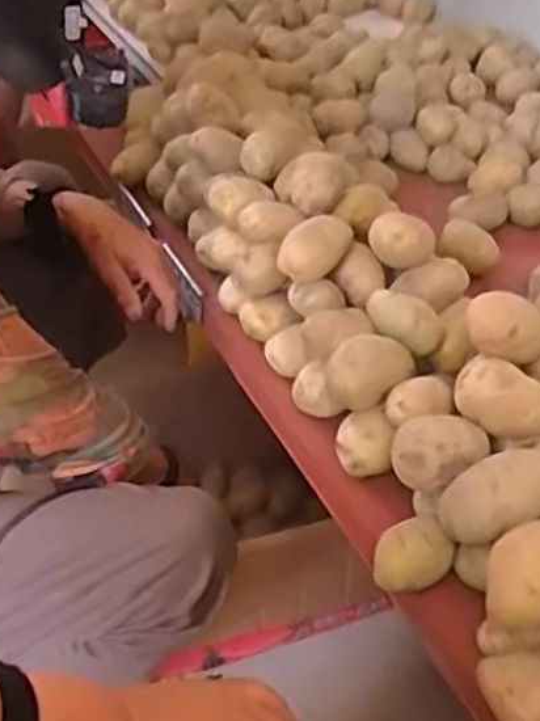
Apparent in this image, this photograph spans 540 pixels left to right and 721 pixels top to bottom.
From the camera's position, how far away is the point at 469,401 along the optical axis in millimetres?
681

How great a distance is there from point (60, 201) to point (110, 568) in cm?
37.4

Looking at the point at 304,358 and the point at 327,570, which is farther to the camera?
the point at 327,570

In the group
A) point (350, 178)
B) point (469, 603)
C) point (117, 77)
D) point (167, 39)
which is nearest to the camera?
point (469, 603)

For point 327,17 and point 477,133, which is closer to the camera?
point 477,133

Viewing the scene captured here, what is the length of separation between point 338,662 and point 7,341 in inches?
24.01

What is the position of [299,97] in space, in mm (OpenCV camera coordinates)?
(41, -365, 1163)

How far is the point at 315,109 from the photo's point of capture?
3.742 ft

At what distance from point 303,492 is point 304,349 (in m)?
0.414

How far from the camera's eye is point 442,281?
78.7 centimetres

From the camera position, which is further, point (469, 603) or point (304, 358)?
point (304, 358)

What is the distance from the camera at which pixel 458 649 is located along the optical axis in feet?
2.058

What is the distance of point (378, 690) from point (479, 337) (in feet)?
1.690

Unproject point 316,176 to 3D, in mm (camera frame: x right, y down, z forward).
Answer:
(46, -182, 831)

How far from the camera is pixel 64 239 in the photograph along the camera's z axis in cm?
91.0

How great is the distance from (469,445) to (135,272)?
1.257 feet

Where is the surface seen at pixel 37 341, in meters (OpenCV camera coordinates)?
(-0.195, -0.016, 0.713)

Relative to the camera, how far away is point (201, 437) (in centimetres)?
136.0

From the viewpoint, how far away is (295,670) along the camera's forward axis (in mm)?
1043

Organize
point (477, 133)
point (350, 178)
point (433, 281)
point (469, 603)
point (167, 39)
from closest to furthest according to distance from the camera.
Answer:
1. point (469, 603)
2. point (433, 281)
3. point (350, 178)
4. point (477, 133)
5. point (167, 39)

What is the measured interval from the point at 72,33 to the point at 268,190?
9.48 inches

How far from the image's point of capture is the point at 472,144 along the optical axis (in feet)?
3.685

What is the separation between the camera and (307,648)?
105.9 cm
